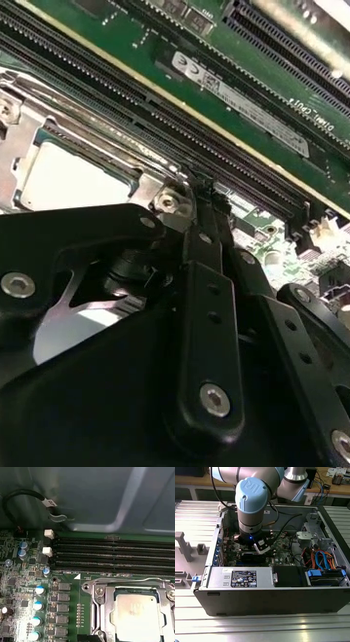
The distance from the camera to the green board located at [13, 604] is 6.7 inches.
The distance from the camera to the socket located at [107, 636] is 6.3 inches.
The distance from the camera to point [95, 617] is 6.6 inches.
The distance from the camera to point [89, 570] is 7.4 inches.
The distance from the camera to point [140, 524] is 7.8 inches.
